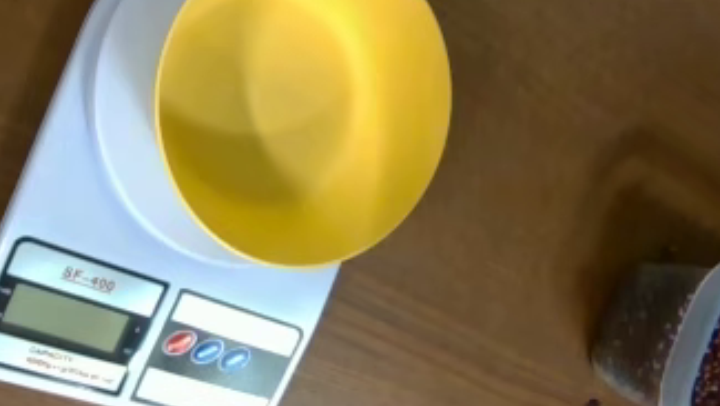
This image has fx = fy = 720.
Along the viewing direction, how far away is point 523,34, in millimeters? Tell me briefly.
It's about 421 mm away.
What distance separates point 96,118 from the camera, in millimeters? Tell me briefly.
The depth is 264 mm.
Is point 118,116 nearer the camera than point 510,176 is? Write 1 for yes and 0 for no.
1
Looking at this photo, is point 437,47 or point 537,189 farther from where the picture was taken? Tell me briefly.
I'd go with point 537,189.
How far away does point 645,327 sit from the point where this was shot, in millimeters? Tell me briefly.
Looks like 460 mm.
